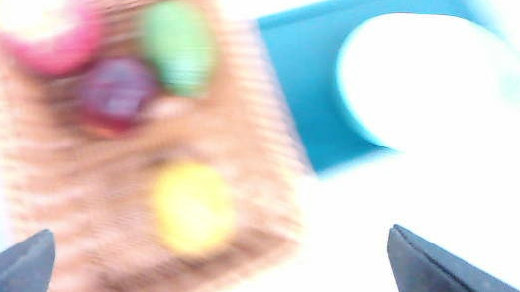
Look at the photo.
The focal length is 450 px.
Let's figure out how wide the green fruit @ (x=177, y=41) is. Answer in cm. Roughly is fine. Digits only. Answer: 6
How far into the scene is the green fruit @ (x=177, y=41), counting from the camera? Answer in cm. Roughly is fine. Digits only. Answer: 35
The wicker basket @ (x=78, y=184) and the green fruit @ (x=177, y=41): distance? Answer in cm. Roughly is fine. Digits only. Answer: 14
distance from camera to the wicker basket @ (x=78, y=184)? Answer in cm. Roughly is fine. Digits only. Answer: 36
